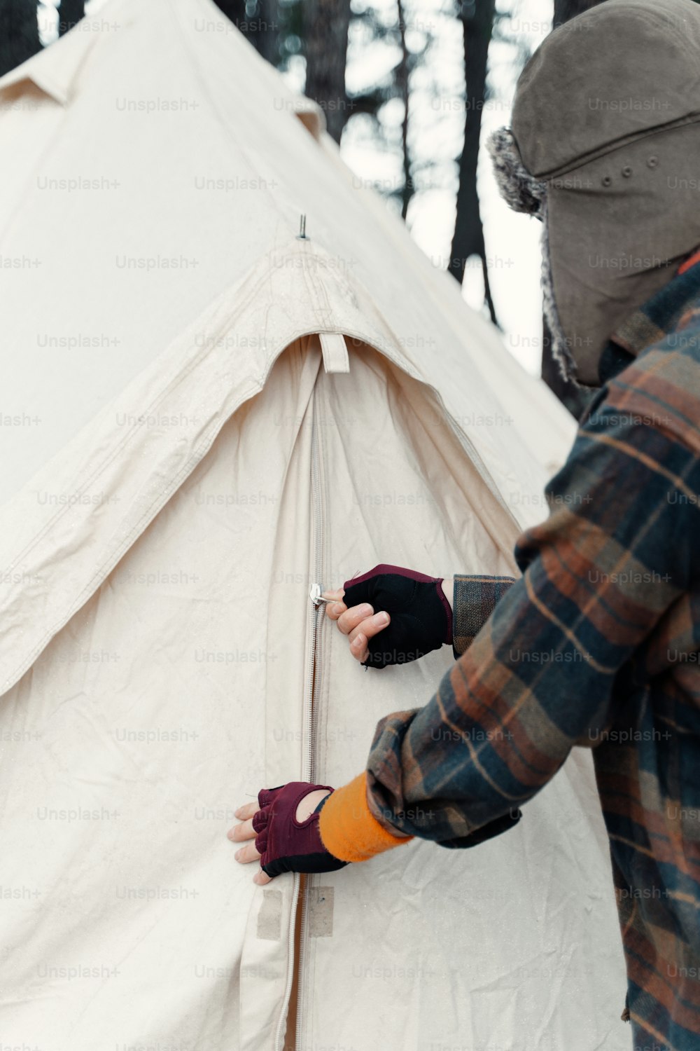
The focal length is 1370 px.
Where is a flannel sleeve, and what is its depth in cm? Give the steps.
Location: (473, 607)
Edge pixels: (454, 659), (489, 577)
Size in the image = √((489 − 454)² + (659 − 577)²) = 89 px
Physical size ≈ 9.0 cm
Depth = focal length × physical size / size in the image = 1370 × 9.0 / 89 = 138.5 cm
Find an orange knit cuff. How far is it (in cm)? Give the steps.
Location: (353, 824)
Edge pixels: (335, 790), (372, 855)
Size in the image = √((372 − 335)² + (855 − 790)²) = 75 px
Physical size ≈ 6.5 cm
Depth = focal length × physical size / size in the image = 1370 × 6.5 / 75 = 118.7 cm
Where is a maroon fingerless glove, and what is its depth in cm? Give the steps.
Location: (405, 613)
Edge pixels: (369, 569), (430, 649)
Size in the image = √((430 − 369)² + (649 − 569)²) = 101 px
Physical size ≈ 10.2 cm
Depth = focal length × physical size / size in the image = 1370 × 10.2 / 101 = 138.4 cm
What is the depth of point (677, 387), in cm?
96.0
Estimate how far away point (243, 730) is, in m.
1.412
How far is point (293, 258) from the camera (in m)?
1.570
